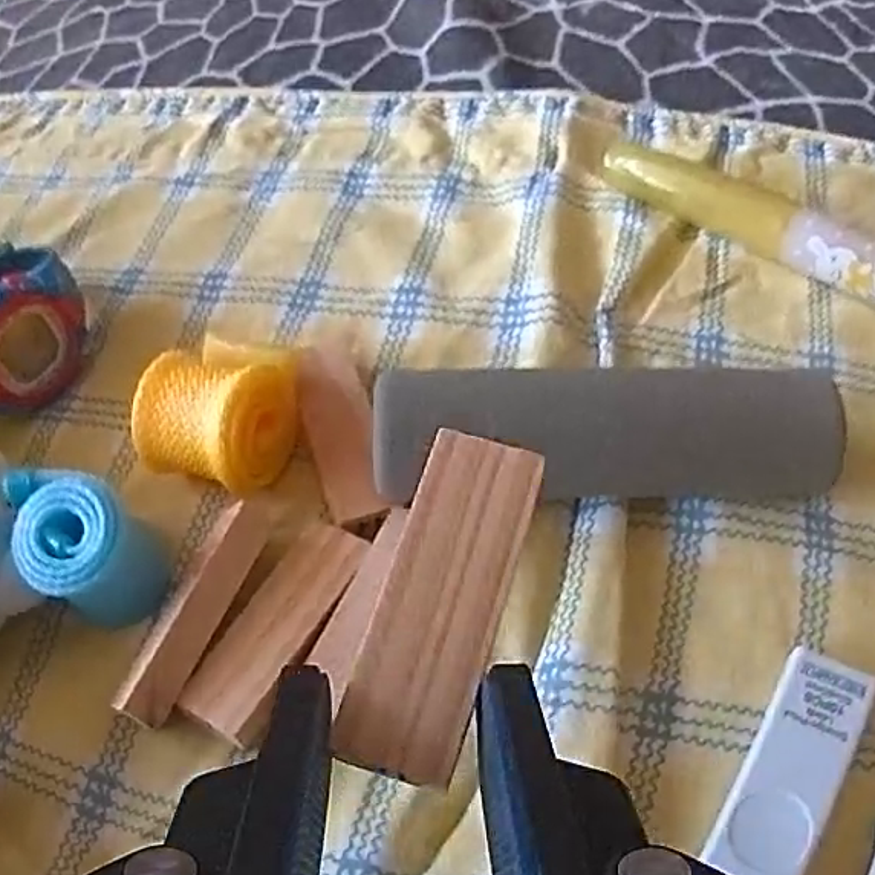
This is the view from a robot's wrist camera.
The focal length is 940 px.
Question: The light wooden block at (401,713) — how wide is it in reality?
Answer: 16 millimeters

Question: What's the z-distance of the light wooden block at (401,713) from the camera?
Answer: 119 millimeters

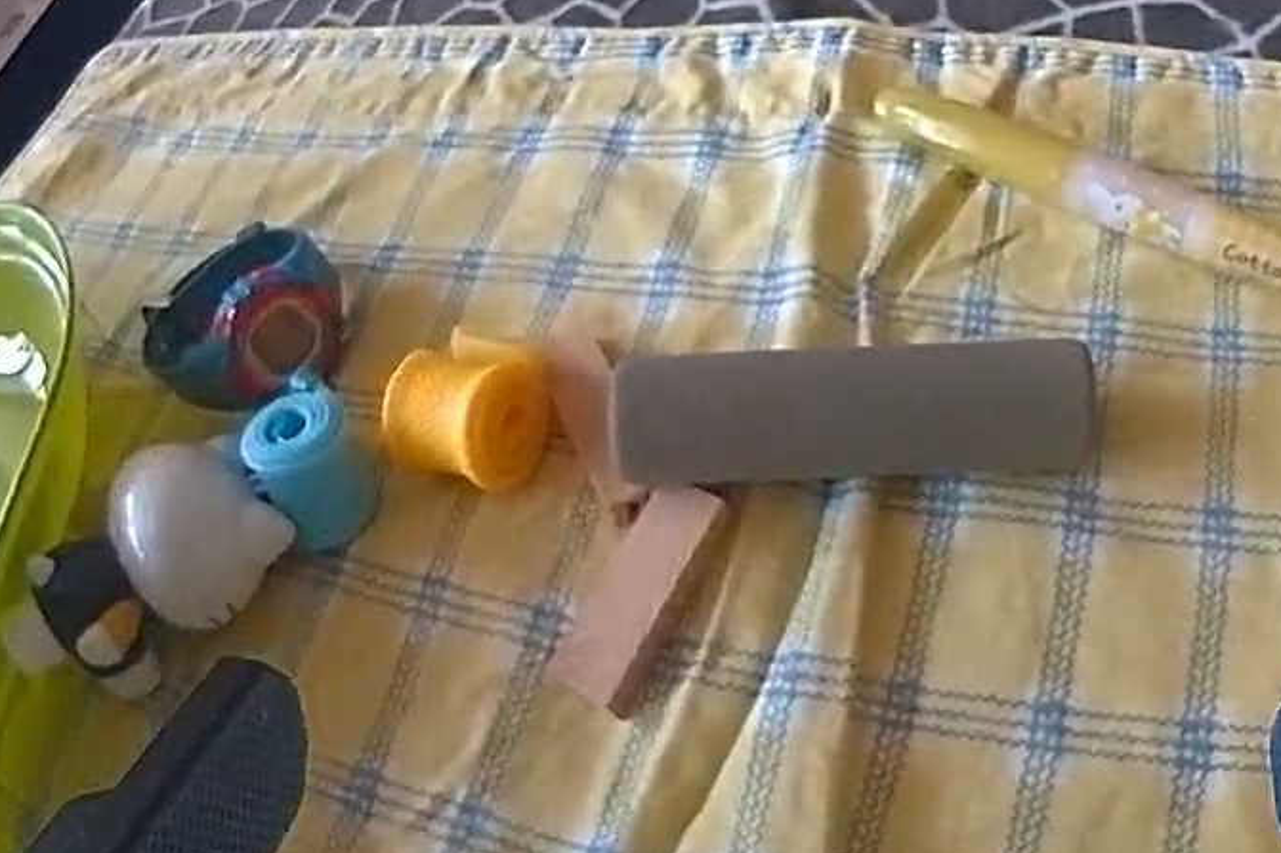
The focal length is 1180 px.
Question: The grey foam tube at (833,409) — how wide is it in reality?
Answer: 27 millimeters

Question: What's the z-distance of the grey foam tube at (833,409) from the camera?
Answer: 238 millimeters

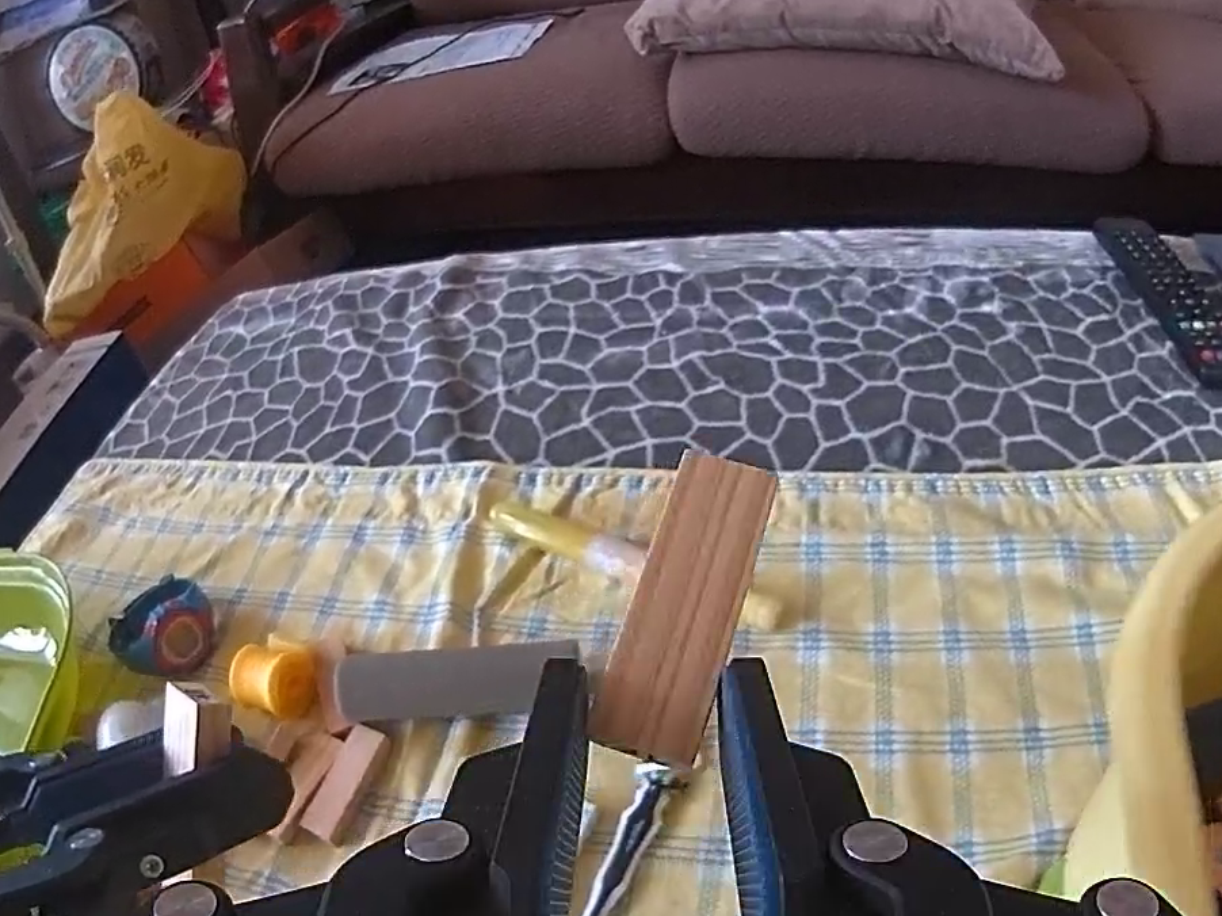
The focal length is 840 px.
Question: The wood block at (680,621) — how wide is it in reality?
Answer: 16 millimeters

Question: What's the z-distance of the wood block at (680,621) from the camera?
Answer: 127 millimeters

